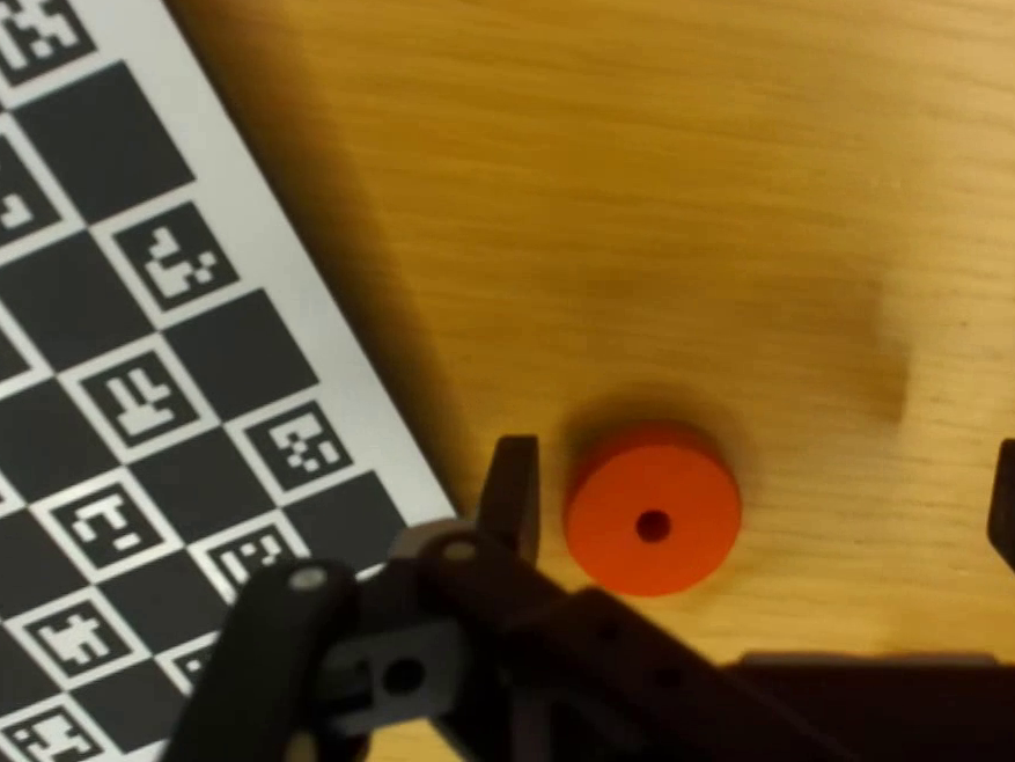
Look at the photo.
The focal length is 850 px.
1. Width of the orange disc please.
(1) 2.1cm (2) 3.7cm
(2) 3.7cm
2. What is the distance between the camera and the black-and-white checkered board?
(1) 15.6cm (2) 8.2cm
(1) 15.6cm
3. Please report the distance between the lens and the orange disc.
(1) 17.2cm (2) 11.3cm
(1) 17.2cm
